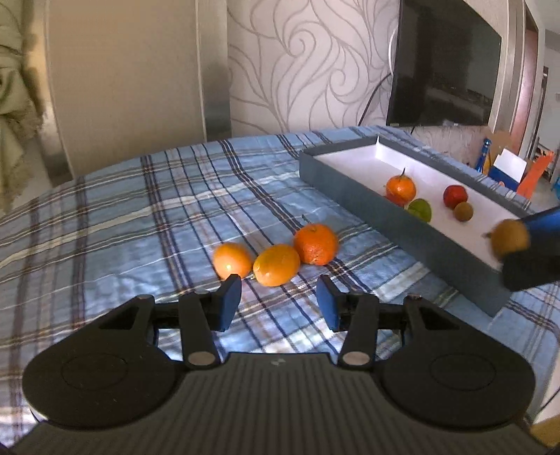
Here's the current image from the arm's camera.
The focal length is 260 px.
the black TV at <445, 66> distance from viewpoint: 63.6cm
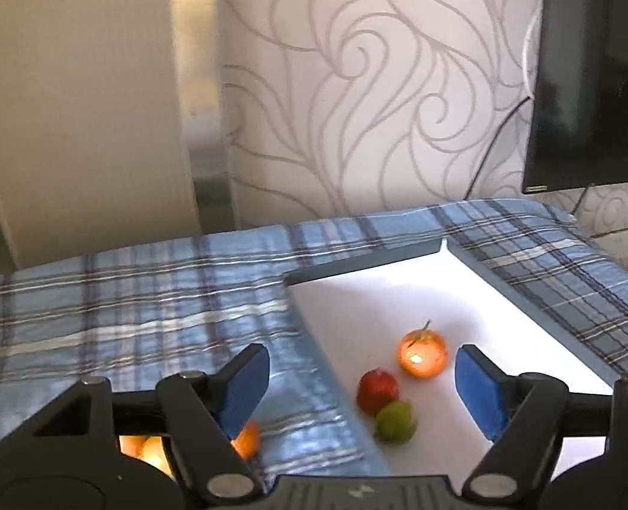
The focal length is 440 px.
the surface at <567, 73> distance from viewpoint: 56.4cm
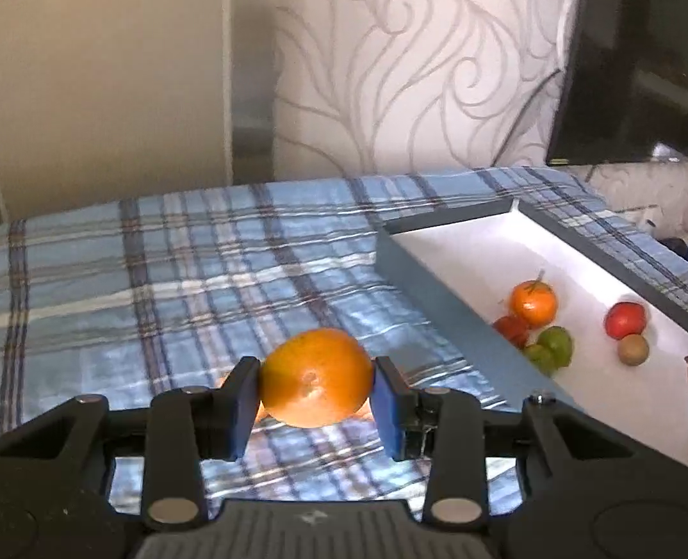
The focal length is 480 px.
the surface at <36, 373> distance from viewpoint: 27.1cm
